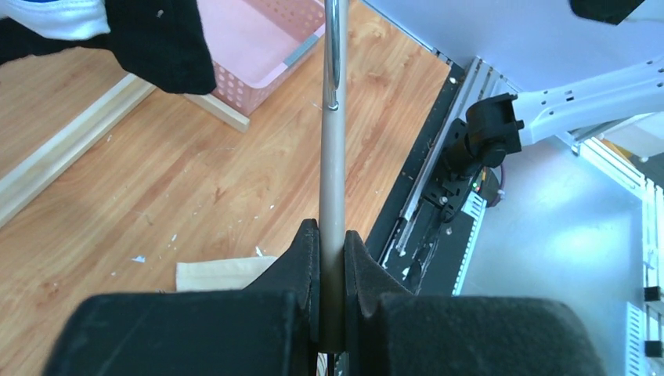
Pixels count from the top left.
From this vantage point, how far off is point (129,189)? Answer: I'd say 40.2 centimetres.
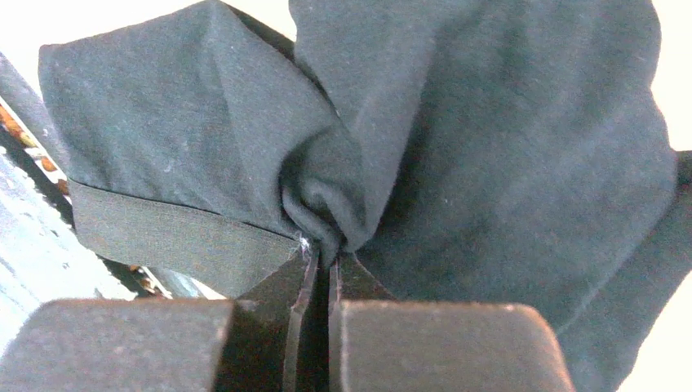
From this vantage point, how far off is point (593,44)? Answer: I'd say 11.3 centimetres.
